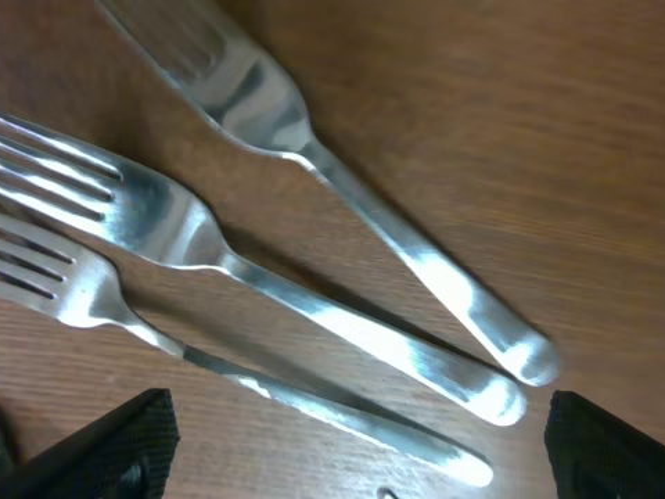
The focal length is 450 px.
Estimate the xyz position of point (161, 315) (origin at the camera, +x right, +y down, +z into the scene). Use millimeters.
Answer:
(-56, 22, 151)

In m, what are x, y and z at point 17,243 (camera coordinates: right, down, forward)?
(-0.097, -0.002, 0.143)

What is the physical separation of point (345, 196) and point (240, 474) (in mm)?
107

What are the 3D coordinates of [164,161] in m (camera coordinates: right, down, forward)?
(-0.053, -0.028, 0.144)

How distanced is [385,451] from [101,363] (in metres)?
0.105

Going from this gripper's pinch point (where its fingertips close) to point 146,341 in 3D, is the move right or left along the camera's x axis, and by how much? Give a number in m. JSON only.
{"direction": "left", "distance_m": 0.066}

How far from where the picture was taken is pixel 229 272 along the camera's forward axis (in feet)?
0.497

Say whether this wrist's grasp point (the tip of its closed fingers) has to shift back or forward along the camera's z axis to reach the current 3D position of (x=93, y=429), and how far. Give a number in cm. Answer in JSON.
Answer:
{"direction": "back", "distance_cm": 1.9}

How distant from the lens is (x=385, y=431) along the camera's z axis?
0.547 ft

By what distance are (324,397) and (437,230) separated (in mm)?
72

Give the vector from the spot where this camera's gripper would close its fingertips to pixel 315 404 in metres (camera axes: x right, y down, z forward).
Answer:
(-0.011, 0.021, 0.067)

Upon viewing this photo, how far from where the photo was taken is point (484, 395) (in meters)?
0.169

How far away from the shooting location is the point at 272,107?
0.144m

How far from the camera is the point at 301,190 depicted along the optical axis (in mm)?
150

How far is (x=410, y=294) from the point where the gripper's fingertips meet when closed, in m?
0.071

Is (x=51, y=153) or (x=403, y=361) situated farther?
(x=403, y=361)

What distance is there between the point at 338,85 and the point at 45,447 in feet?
0.508

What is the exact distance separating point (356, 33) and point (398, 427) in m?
0.139

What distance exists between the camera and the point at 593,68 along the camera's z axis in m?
0.154

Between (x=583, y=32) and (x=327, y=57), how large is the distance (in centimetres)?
9.1

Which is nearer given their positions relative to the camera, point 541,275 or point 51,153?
point 51,153

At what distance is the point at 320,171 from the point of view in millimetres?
149

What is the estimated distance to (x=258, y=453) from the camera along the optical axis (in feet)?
0.534

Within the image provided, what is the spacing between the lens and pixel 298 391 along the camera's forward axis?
161mm
